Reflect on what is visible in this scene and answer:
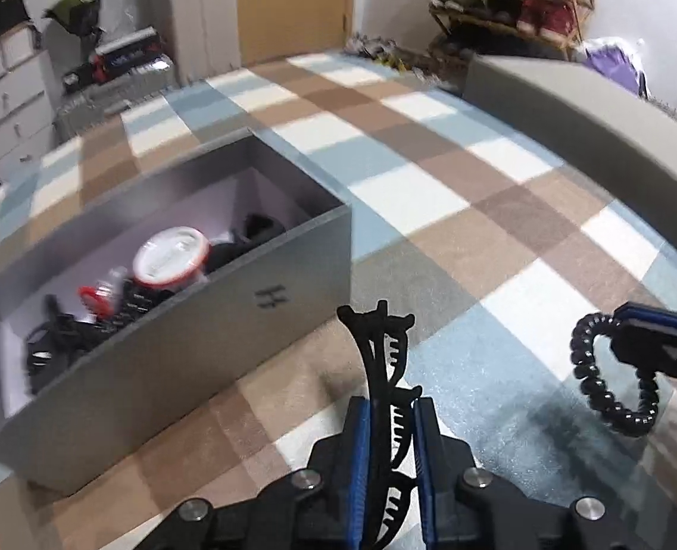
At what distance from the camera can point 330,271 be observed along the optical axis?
156 mm

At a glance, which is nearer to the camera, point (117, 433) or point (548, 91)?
point (117, 433)

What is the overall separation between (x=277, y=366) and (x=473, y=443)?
0.095m

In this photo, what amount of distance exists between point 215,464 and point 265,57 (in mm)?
2271

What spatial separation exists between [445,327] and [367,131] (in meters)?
0.214

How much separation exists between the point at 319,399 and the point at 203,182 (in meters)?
0.132

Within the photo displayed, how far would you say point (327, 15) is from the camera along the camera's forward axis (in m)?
1.877

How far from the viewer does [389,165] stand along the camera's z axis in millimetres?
279

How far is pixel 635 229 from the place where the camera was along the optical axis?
0.240 m

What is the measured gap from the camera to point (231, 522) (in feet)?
0.210

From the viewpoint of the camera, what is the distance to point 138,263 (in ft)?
0.548

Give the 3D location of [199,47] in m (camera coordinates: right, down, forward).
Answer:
(-0.589, -0.926, 1.203)

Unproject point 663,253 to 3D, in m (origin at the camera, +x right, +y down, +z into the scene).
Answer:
(0.274, -0.029, 0.223)

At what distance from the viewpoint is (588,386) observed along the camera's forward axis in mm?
93

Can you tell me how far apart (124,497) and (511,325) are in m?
0.211

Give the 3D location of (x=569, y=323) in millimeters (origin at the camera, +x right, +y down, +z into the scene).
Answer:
(130, 25, 177)

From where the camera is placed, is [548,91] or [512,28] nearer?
[548,91]

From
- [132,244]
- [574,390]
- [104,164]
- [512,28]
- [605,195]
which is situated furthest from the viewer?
[512,28]

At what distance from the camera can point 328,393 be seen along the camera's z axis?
0.156 meters

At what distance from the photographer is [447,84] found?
1401mm

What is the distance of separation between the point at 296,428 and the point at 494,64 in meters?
0.448

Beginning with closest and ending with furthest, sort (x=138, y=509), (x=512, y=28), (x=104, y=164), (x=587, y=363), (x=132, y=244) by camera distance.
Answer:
(x=587, y=363) → (x=138, y=509) → (x=132, y=244) → (x=104, y=164) → (x=512, y=28)

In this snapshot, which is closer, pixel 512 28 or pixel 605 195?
pixel 605 195
